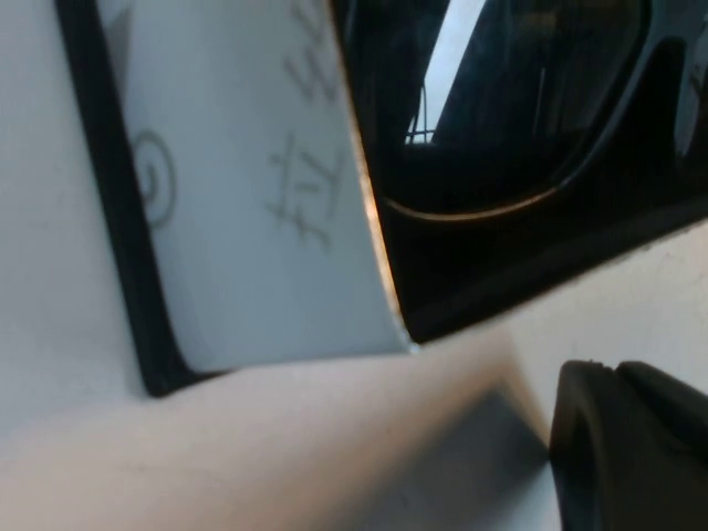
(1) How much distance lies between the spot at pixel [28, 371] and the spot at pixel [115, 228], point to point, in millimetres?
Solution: 19 mm
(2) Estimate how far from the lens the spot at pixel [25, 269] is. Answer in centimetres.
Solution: 7.6 cm
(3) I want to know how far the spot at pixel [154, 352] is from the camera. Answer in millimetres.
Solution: 82 mm
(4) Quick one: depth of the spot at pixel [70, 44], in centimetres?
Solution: 7.9 cm
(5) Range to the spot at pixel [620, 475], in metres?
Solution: 0.078 m
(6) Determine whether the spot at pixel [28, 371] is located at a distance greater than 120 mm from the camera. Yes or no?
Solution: no
